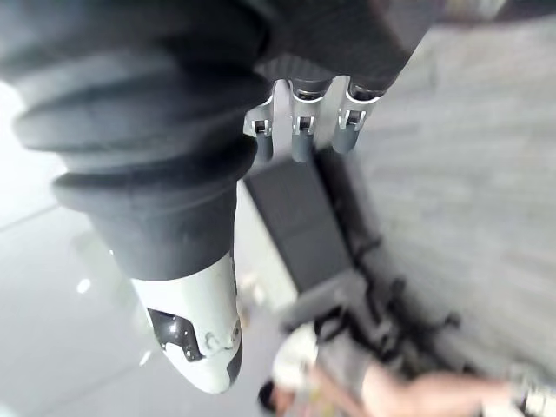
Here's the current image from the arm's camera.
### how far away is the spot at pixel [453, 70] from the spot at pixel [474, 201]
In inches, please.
around 15 inches

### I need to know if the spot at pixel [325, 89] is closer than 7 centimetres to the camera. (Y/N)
N

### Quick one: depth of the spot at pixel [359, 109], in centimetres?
around 13 centimetres

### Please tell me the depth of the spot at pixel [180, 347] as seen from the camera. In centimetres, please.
around 7 centimetres

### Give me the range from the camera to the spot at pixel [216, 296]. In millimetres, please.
around 71 millimetres

